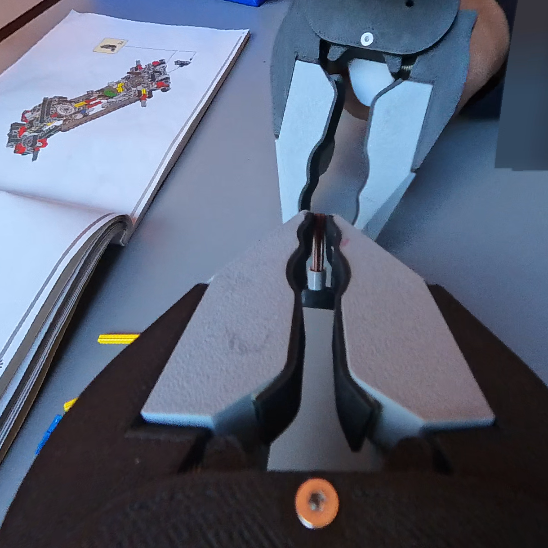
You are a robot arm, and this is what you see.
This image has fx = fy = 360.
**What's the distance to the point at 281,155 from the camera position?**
The depth is 7.5 in.

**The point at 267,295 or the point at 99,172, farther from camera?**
The point at 99,172 is further away.

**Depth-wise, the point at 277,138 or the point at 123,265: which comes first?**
The point at 277,138, it seems.

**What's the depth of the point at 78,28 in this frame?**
About 15.1 in from the camera.

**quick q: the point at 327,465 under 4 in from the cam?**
No

